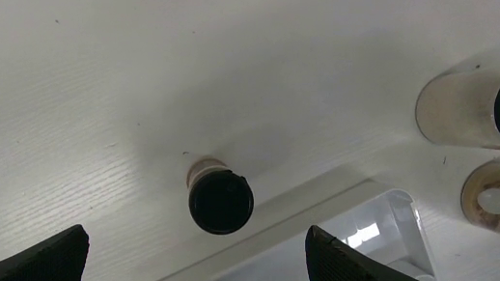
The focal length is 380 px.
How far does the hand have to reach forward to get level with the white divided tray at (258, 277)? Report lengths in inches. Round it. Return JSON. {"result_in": 3}
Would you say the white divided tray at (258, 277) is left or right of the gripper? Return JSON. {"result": "right"}
